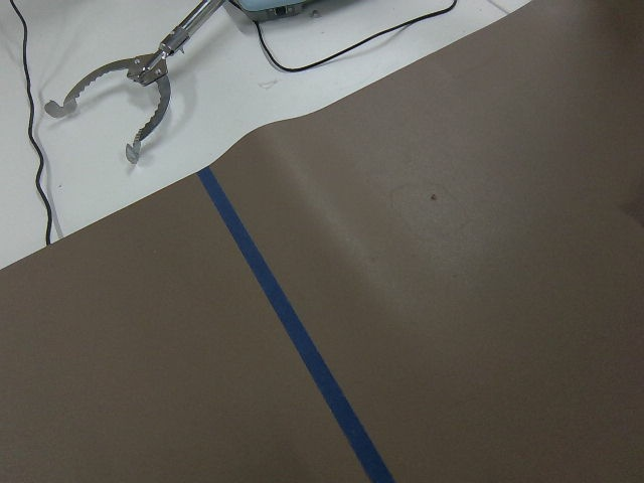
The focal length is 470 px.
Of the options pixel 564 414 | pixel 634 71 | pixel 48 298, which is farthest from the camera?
pixel 634 71

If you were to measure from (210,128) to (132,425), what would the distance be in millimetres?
344

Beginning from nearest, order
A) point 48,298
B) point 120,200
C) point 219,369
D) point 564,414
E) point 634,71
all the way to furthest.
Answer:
point 564,414, point 219,369, point 48,298, point 634,71, point 120,200

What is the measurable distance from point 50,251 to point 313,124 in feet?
0.683

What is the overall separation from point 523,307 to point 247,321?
0.160 metres

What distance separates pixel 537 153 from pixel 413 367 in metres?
0.174

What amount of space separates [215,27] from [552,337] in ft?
1.807

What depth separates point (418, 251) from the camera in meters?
0.291

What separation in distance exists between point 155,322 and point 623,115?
345 mm

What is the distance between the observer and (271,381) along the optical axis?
260 mm

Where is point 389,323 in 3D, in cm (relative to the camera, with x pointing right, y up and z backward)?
(3.9, -4.6, -26.9)

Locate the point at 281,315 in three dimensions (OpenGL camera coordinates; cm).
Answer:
(-2.5, -4.3, -27.9)

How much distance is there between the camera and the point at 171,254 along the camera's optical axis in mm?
311

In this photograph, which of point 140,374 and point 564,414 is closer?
point 564,414

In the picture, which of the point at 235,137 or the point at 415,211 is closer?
the point at 415,211

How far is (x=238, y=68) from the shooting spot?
0.561m

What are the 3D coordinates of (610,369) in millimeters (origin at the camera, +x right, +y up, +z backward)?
(149, -65, -242)

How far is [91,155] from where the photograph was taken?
0.513 meters

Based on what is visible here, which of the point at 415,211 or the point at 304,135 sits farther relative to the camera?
the point at 304,135

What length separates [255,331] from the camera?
276 millimetres

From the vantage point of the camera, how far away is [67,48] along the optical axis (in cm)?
62.1

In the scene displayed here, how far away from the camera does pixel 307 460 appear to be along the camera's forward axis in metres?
0.237

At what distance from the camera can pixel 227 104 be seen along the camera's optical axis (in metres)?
0.531
